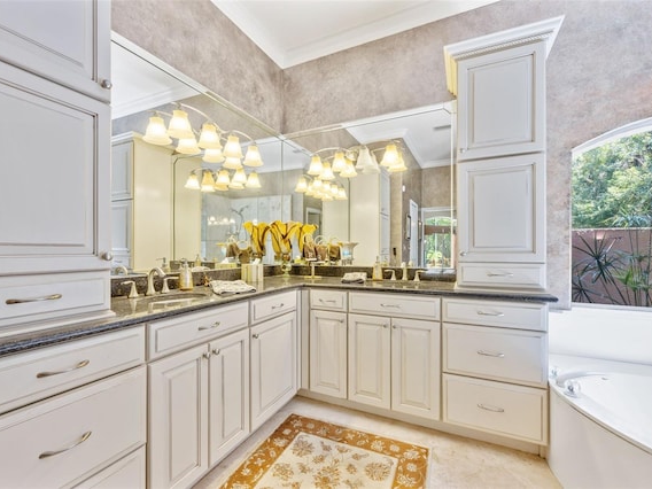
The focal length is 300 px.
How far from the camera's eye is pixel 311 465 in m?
1.69

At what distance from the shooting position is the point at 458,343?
1.90 m

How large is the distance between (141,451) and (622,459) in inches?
76.2

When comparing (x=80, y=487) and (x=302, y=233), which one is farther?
(x=302, y=233)

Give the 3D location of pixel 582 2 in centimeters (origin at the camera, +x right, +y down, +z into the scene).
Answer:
(182, -172, 218)

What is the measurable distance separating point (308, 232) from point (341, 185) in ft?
1.82

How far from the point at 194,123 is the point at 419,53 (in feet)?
6.42

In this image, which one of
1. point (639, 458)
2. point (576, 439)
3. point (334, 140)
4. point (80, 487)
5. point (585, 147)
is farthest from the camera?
point (334, 140)

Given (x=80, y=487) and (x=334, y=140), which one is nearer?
(x=80, y=487)

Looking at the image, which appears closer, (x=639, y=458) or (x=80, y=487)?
(x=80, y=487)

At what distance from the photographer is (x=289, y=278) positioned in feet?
9.21

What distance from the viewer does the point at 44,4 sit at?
40.2 inches

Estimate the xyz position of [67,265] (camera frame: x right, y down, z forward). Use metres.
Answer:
(-0.94, 0.08, 1.08)

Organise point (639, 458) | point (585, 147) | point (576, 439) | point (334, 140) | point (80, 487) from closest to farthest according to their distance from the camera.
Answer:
point (80, 487), point (639, 458), point (576, 439), point (585, 147), point (334, 140)

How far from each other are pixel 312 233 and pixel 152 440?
2.05 meters

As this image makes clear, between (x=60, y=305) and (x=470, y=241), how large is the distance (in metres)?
2.11

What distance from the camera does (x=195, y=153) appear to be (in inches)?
84.1

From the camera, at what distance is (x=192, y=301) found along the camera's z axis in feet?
5.07

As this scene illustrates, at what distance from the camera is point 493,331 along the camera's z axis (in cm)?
183

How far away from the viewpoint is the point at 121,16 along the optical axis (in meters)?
1.72

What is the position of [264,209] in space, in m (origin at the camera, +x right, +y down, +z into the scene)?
(-0.59, -0.34, 2.89)

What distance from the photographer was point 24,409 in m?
0.88

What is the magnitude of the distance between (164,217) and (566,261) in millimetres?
2834
